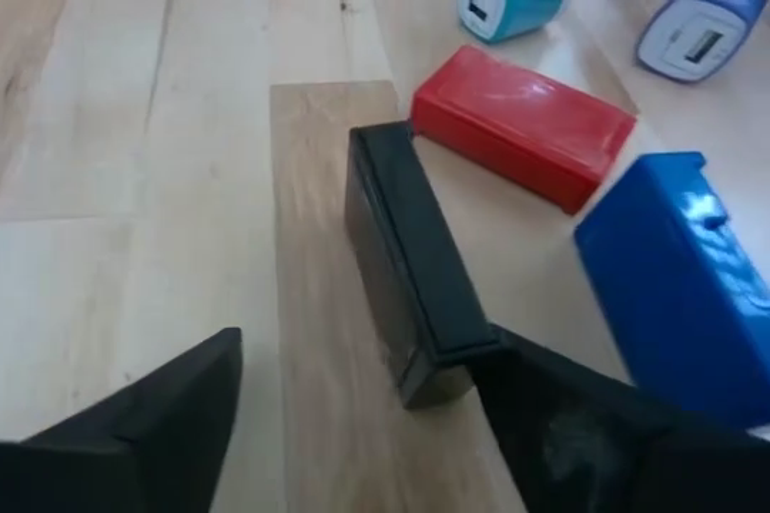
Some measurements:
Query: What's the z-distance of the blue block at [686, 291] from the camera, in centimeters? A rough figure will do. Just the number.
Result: 10
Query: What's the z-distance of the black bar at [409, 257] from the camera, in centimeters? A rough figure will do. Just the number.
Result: 9
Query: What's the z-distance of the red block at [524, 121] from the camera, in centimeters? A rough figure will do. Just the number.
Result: 14
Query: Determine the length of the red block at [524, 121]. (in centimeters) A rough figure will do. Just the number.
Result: 6
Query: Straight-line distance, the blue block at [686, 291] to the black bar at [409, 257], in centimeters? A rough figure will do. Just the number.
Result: 6
